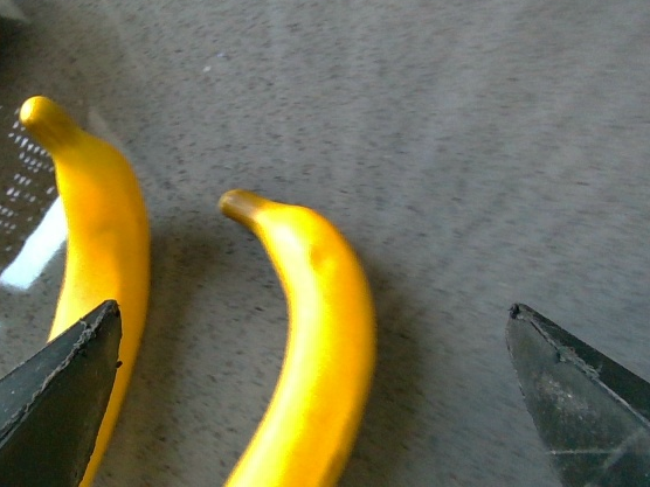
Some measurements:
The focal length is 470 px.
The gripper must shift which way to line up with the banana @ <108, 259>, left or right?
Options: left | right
left
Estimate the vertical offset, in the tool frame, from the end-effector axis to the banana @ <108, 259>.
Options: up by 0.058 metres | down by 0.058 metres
down by 0.058 metres
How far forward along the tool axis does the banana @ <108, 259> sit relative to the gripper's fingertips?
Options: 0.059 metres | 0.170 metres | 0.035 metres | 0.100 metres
0.100 metres
